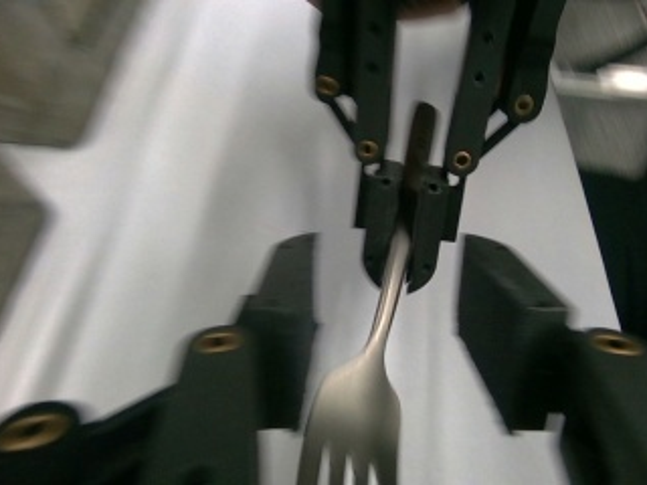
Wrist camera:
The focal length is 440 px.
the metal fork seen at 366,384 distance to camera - 109 mm
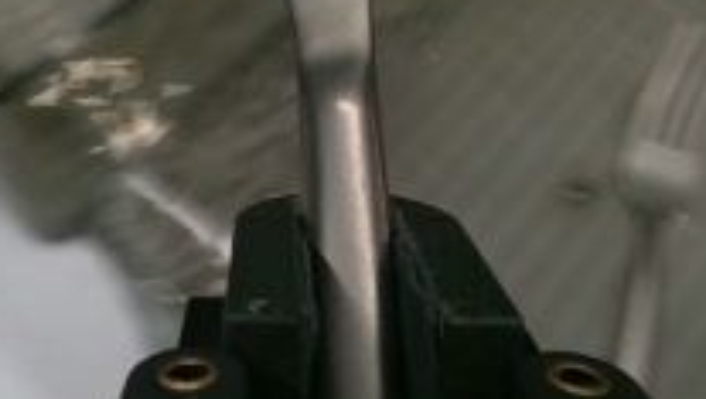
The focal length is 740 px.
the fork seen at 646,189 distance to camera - 254 mm
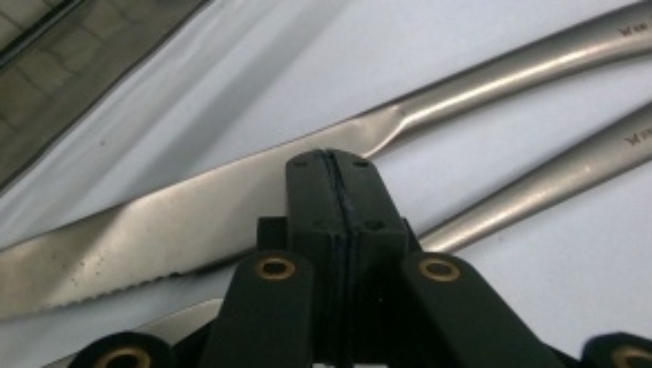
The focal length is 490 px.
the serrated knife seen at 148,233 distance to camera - 106 mm
